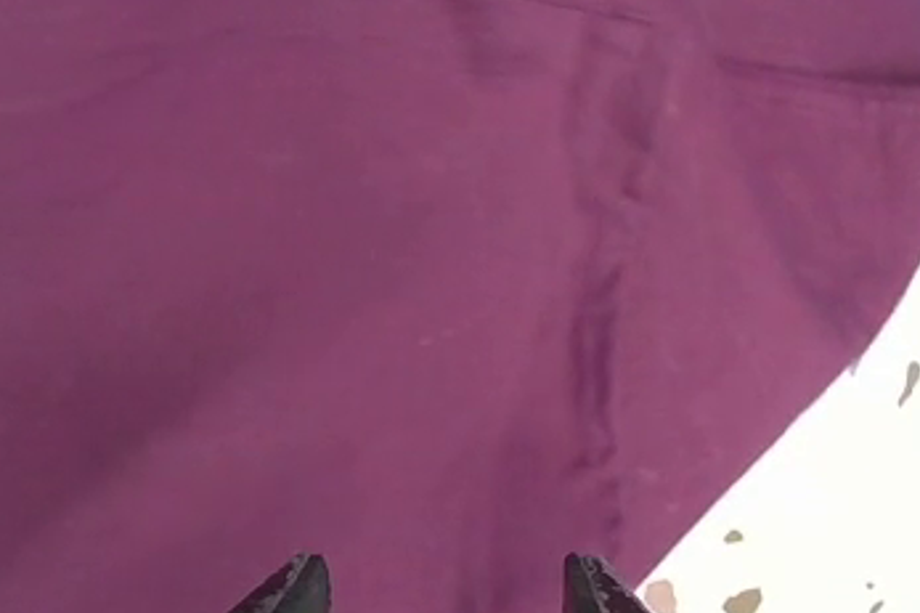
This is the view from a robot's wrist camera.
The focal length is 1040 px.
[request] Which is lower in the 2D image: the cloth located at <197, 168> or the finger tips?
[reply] The finger tips
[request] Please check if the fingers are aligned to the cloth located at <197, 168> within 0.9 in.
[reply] No
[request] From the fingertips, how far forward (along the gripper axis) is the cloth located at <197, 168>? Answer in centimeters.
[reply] Around 8.0 cm
